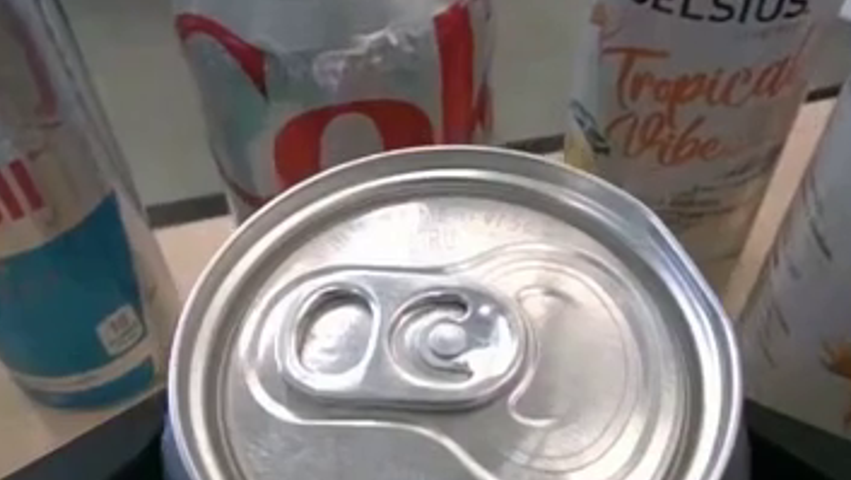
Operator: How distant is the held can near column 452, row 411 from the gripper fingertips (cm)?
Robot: Roughly 3.2 centimeters.
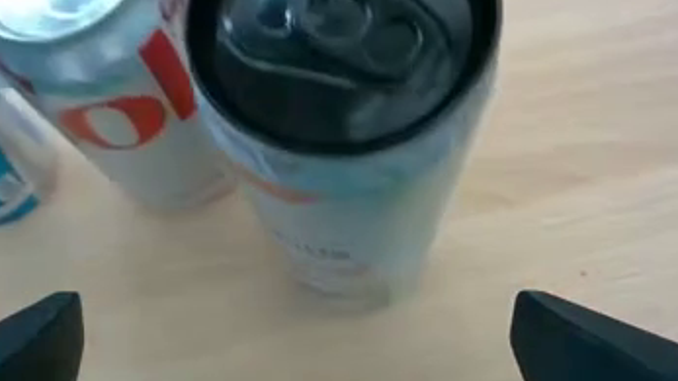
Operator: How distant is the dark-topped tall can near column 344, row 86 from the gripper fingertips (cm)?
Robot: Roughly 4.2 centimeters.
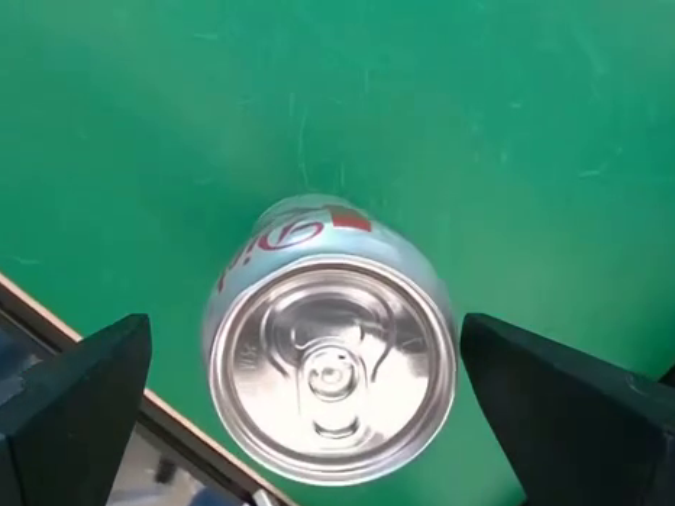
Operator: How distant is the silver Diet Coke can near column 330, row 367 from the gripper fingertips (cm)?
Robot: Roughly 0.7 centimeters.
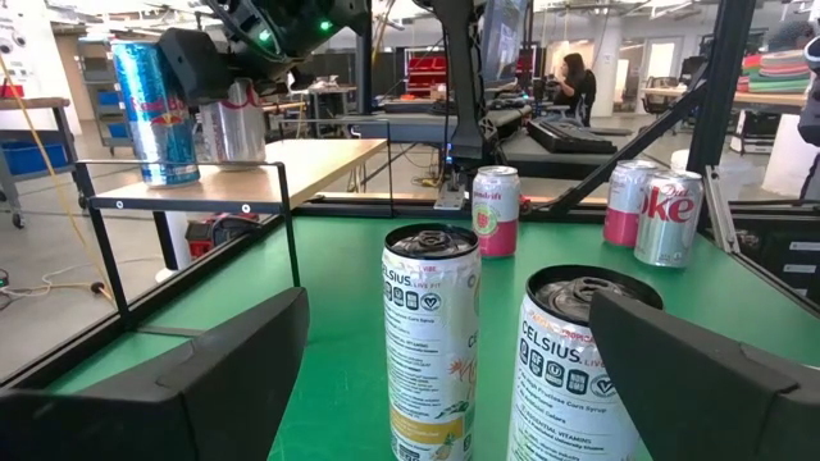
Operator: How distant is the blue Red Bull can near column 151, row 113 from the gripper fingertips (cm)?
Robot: Roughly 39.3 centimeters.
